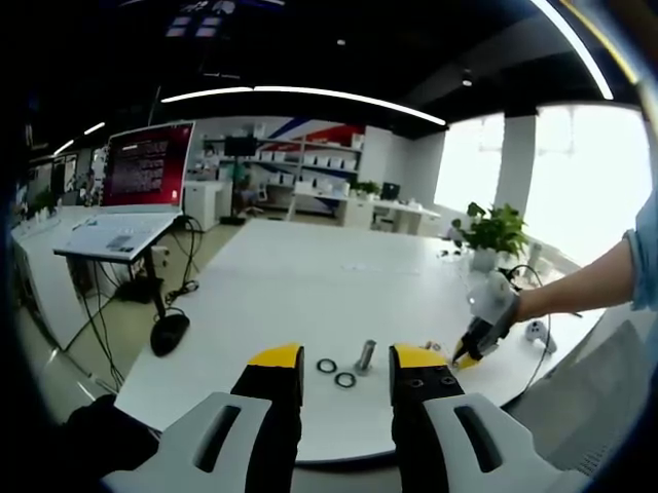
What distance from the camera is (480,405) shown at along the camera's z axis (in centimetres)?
5.3

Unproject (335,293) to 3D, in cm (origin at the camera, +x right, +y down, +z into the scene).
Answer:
(-1.6, 11.6, 58.3)

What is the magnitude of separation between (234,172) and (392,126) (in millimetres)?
4091

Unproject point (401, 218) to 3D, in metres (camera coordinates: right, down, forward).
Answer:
(1.113, -0.597, 3.924)

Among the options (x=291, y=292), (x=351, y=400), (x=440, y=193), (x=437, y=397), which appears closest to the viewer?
(x=437, y=397)

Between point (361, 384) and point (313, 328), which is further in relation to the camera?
point (313, 328)

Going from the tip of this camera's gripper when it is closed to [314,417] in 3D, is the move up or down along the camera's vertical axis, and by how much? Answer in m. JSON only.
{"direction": "down", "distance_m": 0.186}

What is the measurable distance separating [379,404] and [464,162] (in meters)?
3.989

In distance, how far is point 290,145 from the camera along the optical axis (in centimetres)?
472.5

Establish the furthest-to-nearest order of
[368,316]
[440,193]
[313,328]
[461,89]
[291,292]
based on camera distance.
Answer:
[440,193]
[461,89]
[291,292]
[368,316]
[313,328]

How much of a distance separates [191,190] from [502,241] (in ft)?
12.730

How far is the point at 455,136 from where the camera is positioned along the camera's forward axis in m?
3.381

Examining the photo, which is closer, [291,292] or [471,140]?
[291,292]

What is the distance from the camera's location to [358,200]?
304.6 cm

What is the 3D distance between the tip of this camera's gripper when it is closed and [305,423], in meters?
0.220

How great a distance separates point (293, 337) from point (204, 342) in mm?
179

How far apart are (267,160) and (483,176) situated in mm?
4496

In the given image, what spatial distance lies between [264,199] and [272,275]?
14.007ft

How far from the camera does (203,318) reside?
380mm

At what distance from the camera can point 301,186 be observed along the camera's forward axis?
285.8cm

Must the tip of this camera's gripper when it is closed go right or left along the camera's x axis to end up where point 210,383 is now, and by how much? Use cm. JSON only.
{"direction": "left", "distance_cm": 20.3}

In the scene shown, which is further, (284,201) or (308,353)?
(284,201)

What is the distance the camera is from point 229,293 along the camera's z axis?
1.612 feet

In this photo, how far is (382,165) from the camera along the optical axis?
522.3cm

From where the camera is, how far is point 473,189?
2.927m

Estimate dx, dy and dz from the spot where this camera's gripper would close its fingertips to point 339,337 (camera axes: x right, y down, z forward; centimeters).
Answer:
(-0.1, 12.6, 29.3)

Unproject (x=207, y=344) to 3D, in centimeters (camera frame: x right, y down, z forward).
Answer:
(-25.0, 17.5, 32.1)
